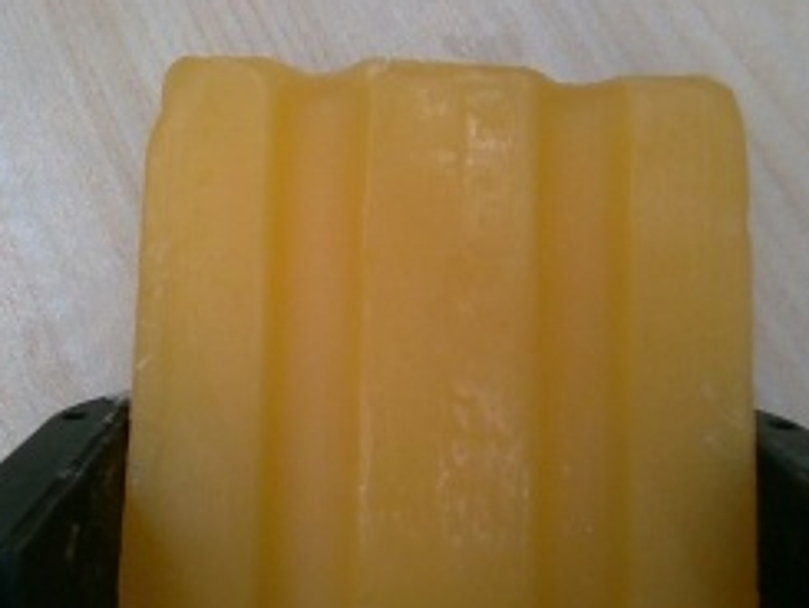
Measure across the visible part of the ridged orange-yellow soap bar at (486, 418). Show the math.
Actual size ≈ 6.5 cm
Edges: (137, 418), (751, 418)
Size in the image = 751 - 137 = 614 px
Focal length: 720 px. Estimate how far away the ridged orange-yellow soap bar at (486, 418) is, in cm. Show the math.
Depth = focal length * actual size / size in the image = 720 * 6.5 / 614 = 7.6 cm
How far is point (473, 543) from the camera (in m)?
0.072
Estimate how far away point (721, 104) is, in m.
0.091
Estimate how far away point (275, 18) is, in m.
0.118
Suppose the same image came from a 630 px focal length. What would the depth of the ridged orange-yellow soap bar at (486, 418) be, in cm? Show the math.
Depth = focal length * actual size / size in the image = 630 * 6.5 / 614 = 6.7 cm
